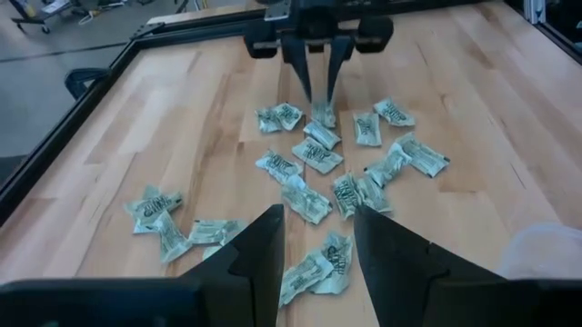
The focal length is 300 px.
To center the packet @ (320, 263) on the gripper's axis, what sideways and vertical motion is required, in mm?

12 millimetres right, then 106 millimetres down

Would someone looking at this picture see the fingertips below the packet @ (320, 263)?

no

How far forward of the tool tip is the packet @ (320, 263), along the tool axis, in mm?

107 millimetres

